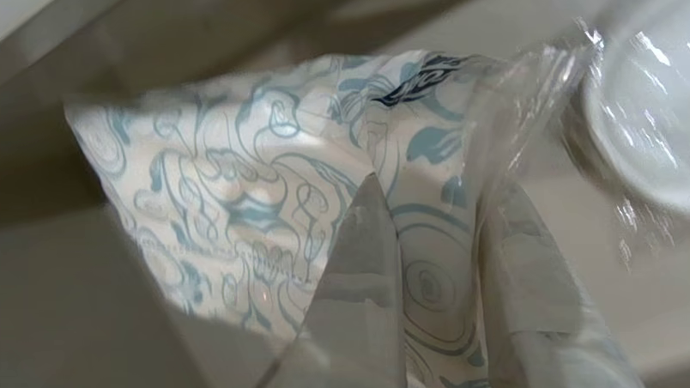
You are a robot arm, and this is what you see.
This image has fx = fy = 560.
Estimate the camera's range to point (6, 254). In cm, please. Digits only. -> 32
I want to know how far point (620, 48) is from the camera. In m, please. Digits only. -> 0.24
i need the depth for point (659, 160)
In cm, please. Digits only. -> 24
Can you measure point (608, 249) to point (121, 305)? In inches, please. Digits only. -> 12
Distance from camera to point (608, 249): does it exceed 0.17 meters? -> Yes.
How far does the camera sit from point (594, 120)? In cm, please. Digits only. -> 24
